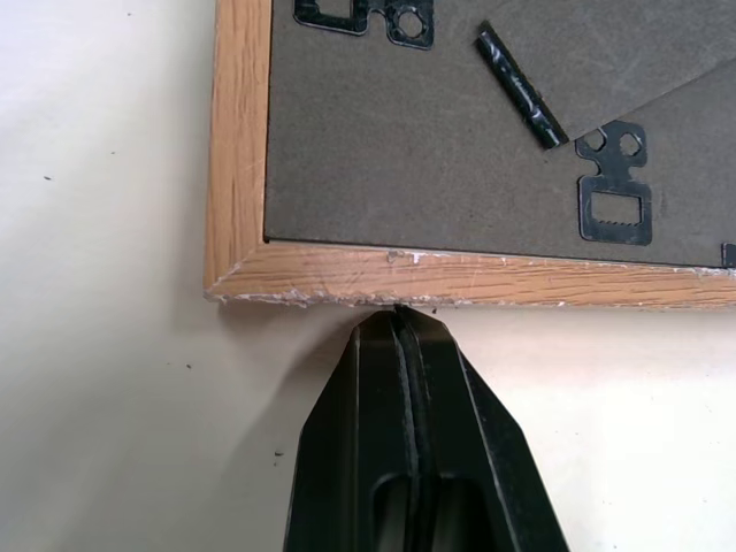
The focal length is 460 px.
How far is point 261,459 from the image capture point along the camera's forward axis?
9.4 centimetres

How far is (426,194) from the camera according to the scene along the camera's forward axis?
0.287ft

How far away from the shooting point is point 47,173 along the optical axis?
8.9cm

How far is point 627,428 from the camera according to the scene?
4.67 inches

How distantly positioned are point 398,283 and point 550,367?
58 mm

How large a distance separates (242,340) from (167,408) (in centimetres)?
1.9

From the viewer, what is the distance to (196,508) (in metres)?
0.088

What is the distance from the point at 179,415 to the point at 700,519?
0.443ft

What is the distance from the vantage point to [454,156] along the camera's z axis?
0.298 feet

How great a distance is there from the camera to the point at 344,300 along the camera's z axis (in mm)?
80

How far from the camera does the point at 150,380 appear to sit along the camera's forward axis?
0.293 ft

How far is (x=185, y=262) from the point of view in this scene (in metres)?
0.094

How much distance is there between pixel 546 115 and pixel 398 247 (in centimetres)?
4.9

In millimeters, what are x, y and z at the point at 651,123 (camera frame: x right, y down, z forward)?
(72, -38, 112)

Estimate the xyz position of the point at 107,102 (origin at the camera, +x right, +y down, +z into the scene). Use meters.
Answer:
(-0.053, -0.036, 0.094)

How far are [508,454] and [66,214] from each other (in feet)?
0.296

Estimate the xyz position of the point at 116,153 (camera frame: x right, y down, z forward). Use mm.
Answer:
(-51, -25, 93)

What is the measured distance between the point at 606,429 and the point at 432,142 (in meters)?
0.087
